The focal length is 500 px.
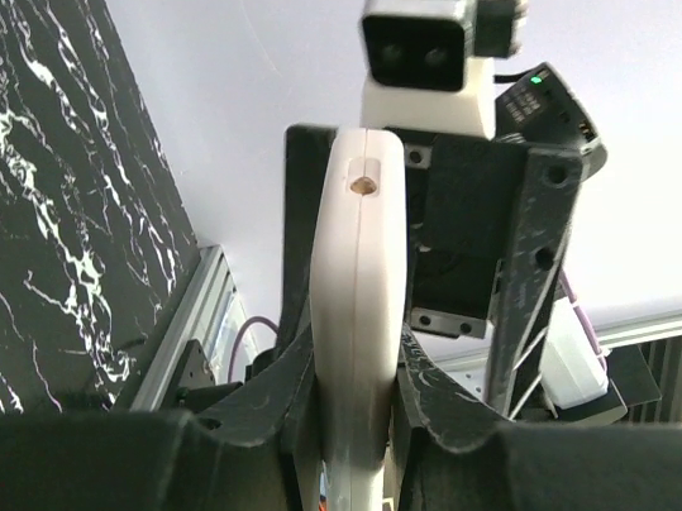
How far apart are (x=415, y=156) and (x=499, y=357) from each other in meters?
0.096

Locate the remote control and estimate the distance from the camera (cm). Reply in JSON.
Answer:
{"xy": [357, 277], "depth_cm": 8.3}

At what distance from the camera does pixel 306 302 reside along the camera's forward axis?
0.629 ft

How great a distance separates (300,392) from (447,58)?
15.6 cm

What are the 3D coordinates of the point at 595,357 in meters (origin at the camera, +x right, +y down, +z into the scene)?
(0.225, 0.090, 0.424)

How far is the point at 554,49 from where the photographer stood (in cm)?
62.0

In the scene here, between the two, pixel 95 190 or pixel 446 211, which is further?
pixel 95 190

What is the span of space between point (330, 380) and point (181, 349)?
0.468 meters

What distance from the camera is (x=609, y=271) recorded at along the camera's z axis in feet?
2.556

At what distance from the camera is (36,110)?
368 millimetres

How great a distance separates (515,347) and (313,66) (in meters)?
0.536

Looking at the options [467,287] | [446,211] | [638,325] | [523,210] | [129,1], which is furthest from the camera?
[638,325]

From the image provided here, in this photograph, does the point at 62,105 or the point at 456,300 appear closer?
the point at 456,300

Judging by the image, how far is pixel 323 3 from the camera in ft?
1.945

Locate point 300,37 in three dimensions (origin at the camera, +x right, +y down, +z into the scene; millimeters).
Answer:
(-49, -266, 610)

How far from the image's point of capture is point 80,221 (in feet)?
1.297

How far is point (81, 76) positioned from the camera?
1.455 feet

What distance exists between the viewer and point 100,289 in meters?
0.403
